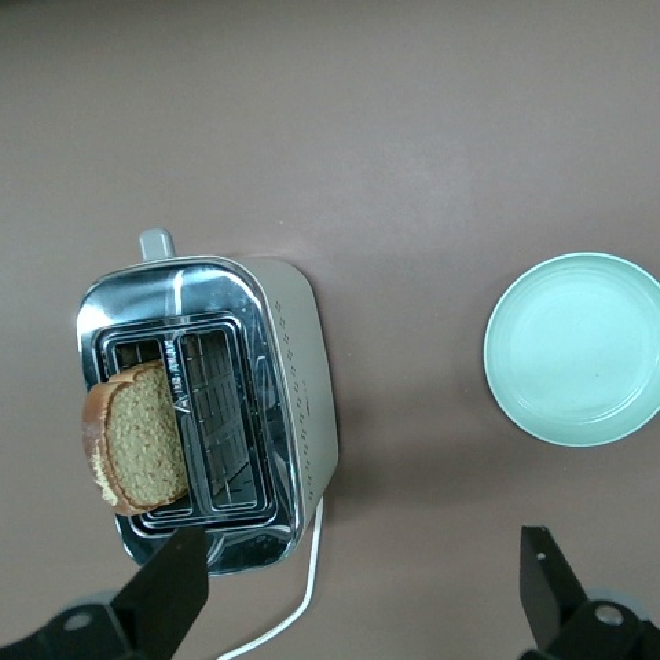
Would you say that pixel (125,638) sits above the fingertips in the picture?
No.
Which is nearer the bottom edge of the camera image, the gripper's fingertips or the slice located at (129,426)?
The gripper's fingertips are closer to the bottom edge than the slice located at (129,426).
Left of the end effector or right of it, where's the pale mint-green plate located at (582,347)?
Right!
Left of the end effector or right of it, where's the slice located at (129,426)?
Left!
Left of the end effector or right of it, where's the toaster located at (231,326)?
Left!
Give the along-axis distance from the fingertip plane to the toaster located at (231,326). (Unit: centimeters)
23.1 cm forward.
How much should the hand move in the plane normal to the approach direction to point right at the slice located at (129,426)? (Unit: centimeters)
You'd move 18.3 cm left and 2.2 cm down.
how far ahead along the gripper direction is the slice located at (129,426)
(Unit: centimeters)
Looks like 21.3 cm.
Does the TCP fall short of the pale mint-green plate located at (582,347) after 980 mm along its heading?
no
